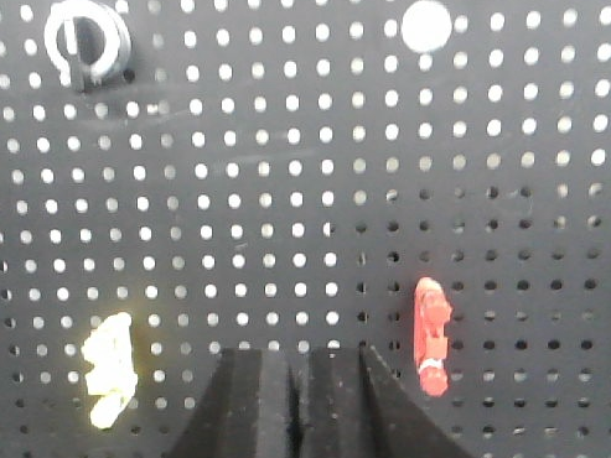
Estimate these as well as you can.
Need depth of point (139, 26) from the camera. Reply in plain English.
Along the camera's viewing axis, point (139, 26) is 0.307 m out.

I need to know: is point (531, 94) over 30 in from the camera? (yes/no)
No.

